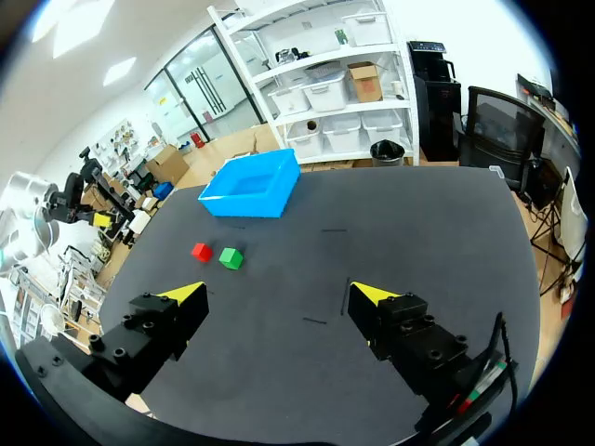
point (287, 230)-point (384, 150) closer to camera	Point (287, 230).
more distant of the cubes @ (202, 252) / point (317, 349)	The cubes @ (202, 252).
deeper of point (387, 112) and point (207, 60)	Point (207, 60).
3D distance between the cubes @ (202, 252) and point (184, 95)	4.39 metres.
